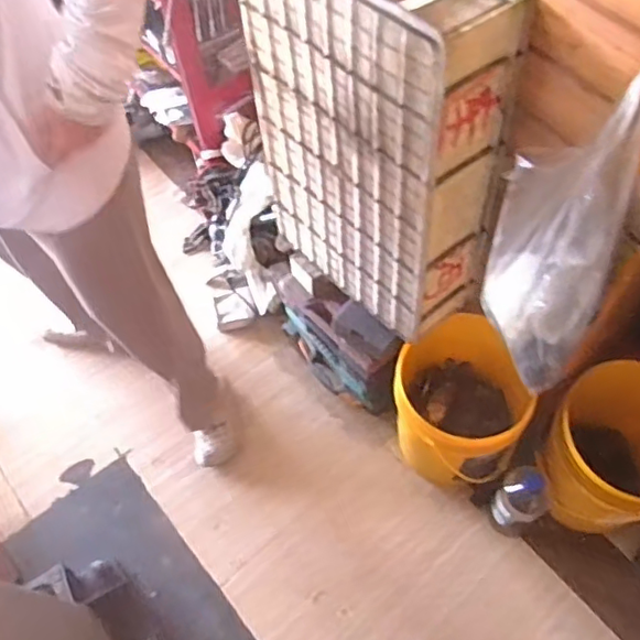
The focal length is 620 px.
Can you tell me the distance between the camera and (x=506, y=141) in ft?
2.94

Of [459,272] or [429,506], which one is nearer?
[459,272]

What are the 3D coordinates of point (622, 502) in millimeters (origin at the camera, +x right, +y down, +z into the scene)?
(566, 338, 1083)

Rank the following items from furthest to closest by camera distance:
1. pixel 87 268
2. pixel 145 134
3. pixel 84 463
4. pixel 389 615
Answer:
pixel 145 134, pixel 84 463, pixel 389 615, pixel 87 268

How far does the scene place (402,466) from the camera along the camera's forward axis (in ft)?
4.74

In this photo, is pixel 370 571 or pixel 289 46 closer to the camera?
pixel 289 46

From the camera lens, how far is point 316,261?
131.7 centimetres

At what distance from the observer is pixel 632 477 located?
1.40 m

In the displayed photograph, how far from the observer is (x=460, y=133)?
84.1 centimetres

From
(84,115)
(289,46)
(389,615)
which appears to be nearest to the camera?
(84,115)

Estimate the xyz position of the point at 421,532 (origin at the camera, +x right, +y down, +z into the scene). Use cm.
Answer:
(23.6, 46.9, 136.4)

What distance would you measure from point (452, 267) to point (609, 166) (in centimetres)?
45.4

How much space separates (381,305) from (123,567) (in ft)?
2.52

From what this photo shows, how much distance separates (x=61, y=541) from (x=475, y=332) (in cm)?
99.0

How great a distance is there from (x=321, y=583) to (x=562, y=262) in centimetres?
91.1

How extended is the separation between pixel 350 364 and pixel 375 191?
1.500 ft

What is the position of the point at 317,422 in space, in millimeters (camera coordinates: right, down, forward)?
(10, 244, 1511)

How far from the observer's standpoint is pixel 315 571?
1353 millimetres

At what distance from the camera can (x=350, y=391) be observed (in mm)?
1473

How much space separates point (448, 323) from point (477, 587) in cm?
56.9

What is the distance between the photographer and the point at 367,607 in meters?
1.30

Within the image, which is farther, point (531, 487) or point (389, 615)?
point (389, 615)

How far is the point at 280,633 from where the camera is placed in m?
1.29
